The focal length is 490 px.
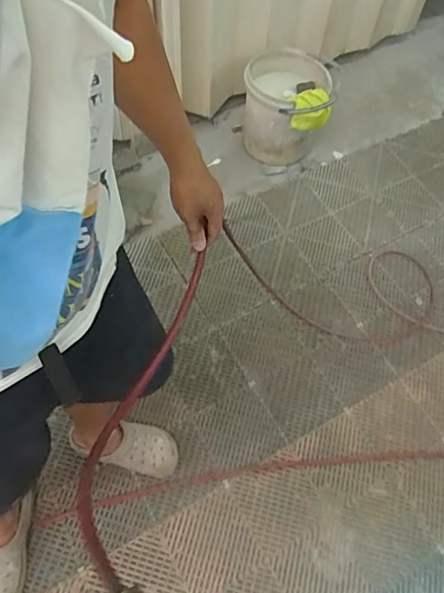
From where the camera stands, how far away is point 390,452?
1387 mm

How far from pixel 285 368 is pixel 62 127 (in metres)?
1.283

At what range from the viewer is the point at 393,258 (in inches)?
65.73

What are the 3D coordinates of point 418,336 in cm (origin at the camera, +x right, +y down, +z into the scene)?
(62.1, 12.6, 155.5)

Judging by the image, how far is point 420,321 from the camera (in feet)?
5.189

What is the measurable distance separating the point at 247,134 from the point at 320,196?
0.356m

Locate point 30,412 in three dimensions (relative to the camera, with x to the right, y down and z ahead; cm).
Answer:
(-30.3, 18.3, 79.4)

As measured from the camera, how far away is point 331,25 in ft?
6.084

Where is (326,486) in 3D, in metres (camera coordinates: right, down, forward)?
(0.282, 0.508, 1.338)

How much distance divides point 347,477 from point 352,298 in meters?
0.544

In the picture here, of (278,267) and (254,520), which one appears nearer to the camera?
(254,520)

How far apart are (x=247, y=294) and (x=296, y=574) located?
79.0 centimetres

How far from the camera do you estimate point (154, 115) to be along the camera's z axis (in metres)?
0.616

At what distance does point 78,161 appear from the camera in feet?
0.951

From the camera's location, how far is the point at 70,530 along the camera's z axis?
4.158 ft

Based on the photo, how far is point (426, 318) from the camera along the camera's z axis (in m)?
1.587

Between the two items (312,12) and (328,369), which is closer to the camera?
(328,369)

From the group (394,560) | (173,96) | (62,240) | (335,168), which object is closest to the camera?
(62,240)

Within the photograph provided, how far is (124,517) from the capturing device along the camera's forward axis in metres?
1.275

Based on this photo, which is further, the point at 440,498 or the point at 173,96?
the point at 440,498

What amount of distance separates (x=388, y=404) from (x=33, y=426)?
40.47 inches

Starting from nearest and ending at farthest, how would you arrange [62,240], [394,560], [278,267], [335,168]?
1. [62,240]
2. [394,560]
3. [278,267]
4. [335,168]

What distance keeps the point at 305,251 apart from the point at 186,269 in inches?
16.12
